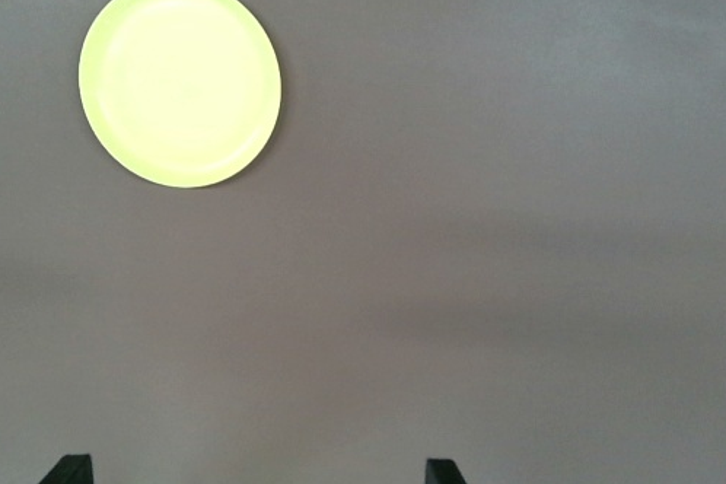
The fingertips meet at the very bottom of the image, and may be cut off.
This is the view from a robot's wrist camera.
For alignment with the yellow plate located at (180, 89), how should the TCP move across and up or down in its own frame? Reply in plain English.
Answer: It's 102 mm to the left and 184 mm up in the gripper's frame.
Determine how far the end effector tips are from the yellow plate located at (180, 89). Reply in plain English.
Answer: 447 mm away.
